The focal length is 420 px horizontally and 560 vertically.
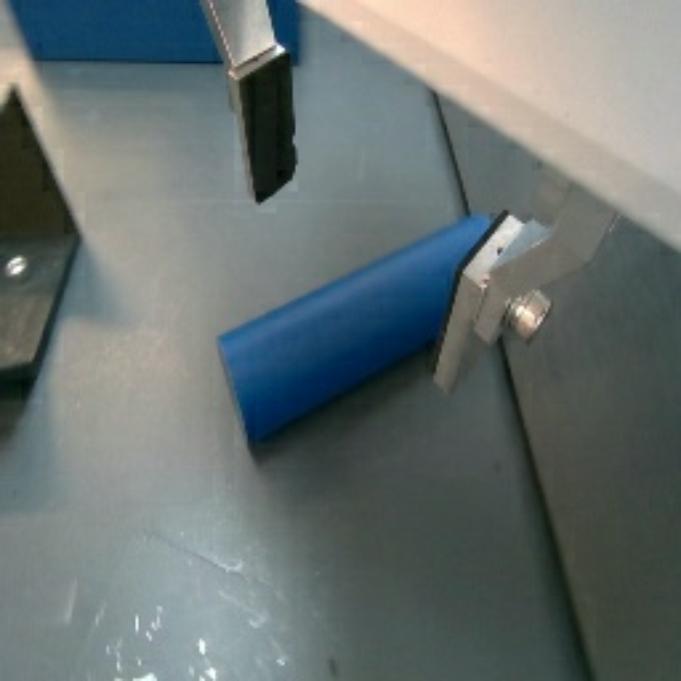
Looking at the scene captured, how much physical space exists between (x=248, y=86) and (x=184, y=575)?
5.83 inches

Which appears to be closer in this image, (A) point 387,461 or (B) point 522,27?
(B) point 522,27

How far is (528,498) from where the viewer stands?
0.643 feet

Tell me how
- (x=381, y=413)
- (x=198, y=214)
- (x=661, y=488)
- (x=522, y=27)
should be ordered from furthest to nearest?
(x=198, y=214), (x=381, y=413), (x=661, y=488), (x=522, y=27)

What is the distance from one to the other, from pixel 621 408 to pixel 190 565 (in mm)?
189

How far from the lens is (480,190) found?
0.27 meters

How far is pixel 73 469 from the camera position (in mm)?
192

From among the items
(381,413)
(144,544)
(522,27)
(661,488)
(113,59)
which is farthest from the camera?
(113,59)

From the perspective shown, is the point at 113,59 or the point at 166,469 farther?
the point at 113,59

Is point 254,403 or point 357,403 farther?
point 357,403

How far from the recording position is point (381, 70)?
0.36 meters

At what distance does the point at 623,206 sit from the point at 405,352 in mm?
149

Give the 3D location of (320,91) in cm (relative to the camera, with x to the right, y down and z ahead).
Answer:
(-1.0, -15.5, 34.4)

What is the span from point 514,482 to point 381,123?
0.23 metres

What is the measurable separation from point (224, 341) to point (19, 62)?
0.32 meters

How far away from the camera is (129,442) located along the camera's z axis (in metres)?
0.20

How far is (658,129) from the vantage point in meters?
0.06

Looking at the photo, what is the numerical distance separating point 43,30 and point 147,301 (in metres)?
0.23

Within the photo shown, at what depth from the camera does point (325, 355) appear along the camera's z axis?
0.610 ft

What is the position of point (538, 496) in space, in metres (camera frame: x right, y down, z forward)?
(0.098, 0.056, 0.197)

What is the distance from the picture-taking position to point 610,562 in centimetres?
16.2

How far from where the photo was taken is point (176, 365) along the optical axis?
22.0cm

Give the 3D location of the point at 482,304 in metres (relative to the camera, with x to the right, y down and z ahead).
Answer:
(0.039, -0.007, 0.108)
